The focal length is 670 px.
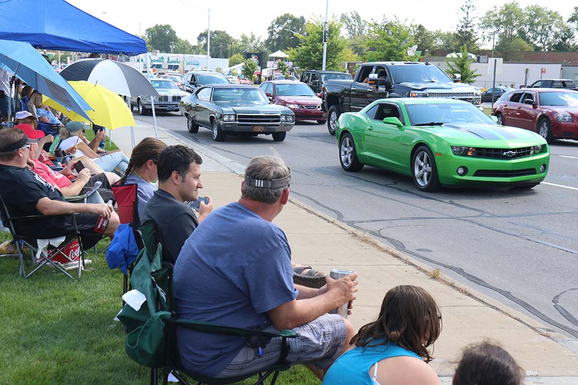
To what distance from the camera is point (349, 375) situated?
276 centimetres

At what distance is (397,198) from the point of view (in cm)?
1072

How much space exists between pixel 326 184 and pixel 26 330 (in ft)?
26.6

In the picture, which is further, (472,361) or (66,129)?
(66,129)

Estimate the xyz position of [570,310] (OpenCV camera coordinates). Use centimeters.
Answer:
(240, 101, 569)

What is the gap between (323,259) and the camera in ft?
22.5

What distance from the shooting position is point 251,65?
6606cm

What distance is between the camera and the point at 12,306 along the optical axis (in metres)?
4.96

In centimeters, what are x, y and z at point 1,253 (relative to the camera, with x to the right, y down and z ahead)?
(-276, 59, 643)

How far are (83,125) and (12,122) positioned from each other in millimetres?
1040

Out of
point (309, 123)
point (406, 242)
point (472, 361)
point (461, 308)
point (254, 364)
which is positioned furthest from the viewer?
point (309, 123)

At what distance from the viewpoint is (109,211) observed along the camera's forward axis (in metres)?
6.03

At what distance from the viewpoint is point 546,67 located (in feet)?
239

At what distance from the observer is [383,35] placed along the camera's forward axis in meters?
43.3

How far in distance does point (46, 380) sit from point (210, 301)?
1402 mm

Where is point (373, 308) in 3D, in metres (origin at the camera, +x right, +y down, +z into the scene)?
(0.68, 0.94, 5.40)

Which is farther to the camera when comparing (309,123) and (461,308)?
(309,123)

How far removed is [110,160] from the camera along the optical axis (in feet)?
29.7

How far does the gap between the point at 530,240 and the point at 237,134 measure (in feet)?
42.9

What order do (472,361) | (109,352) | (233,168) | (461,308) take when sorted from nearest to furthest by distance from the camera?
(472,361) < (109,352) < (461,308) < (233,168)

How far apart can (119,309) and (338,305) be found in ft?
7.52

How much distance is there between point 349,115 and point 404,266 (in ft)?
24.1

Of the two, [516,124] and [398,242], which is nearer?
[398,242]
